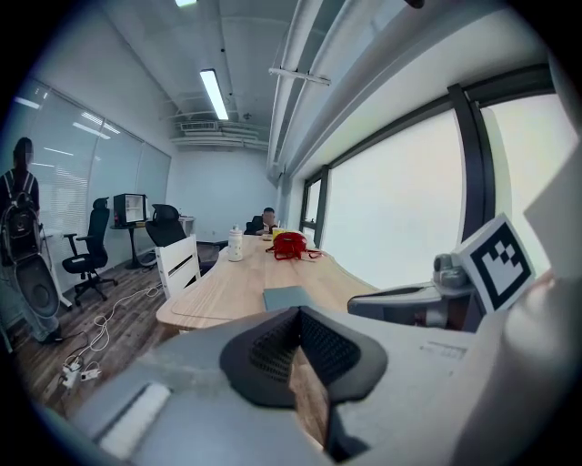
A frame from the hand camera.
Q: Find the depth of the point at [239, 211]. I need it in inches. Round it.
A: 136 inches
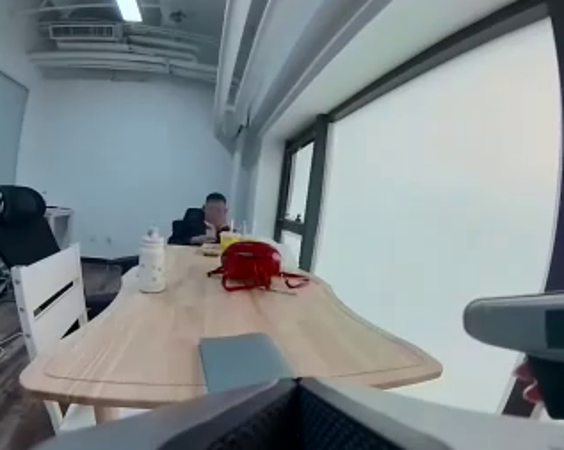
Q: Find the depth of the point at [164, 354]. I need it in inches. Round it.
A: 17 inches
